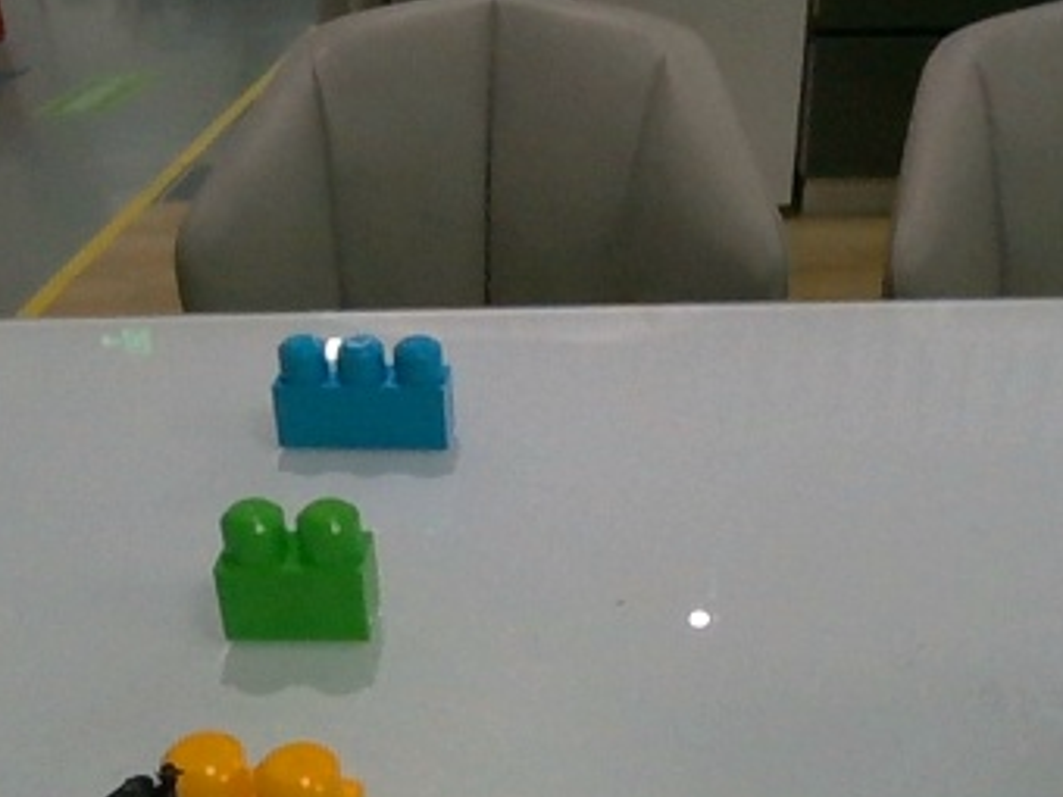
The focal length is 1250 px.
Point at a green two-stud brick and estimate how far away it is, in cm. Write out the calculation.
Position in the image: (301, 570)
Edges: (214, 570), (373, 570)
Span in pixels = 373 - 214 = 159 px
True span ≈ 6.7 cm
Depth = focal length × true span / span in pixels = 1250 × 6.7 / 159 = 52.7 cm
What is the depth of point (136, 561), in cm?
61.2
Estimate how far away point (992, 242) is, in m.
1.008
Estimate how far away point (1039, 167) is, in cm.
101.9
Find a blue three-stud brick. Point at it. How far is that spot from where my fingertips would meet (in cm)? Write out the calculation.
Where the fingertips would meet: at (649, 757), depth ≈ 10.2 cm
Blue three-stud brick: at (361, 392), depth ≈ 68.4 cm
Ahead = object depth - fingertip depth = 68.4 - 10.2 = 58.2 cm
Right of the fingertips ≈ -10.7 cm
Down from the fingertips ≈ -7.7 cm
Straight-line distance = √(ahead² + right² + down²) = √(58.2² + (-10.7)² + (-7.7)²) = 59.7 cm
